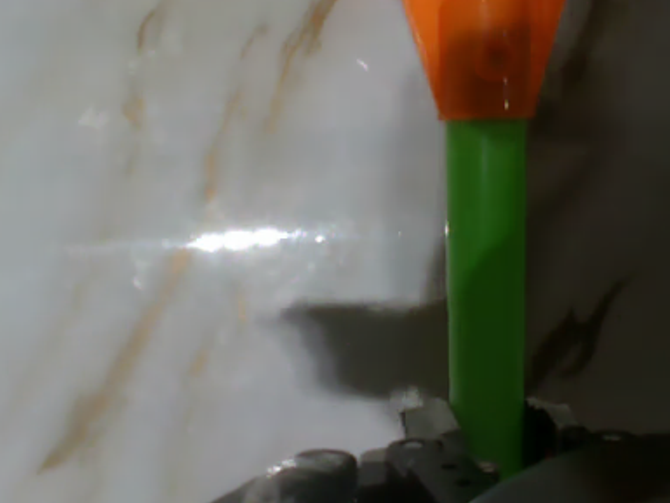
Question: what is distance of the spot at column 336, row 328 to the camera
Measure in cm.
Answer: ~27.8 cm

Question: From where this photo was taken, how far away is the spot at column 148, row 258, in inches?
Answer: ~10.9 in

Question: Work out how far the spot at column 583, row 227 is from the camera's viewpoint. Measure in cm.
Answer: ~27.5 cm

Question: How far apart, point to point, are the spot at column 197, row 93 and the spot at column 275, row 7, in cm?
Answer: ~4.0 cm

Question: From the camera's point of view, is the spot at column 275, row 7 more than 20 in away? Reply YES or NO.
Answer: NO

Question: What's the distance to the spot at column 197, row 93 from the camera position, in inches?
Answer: ~10.7 in

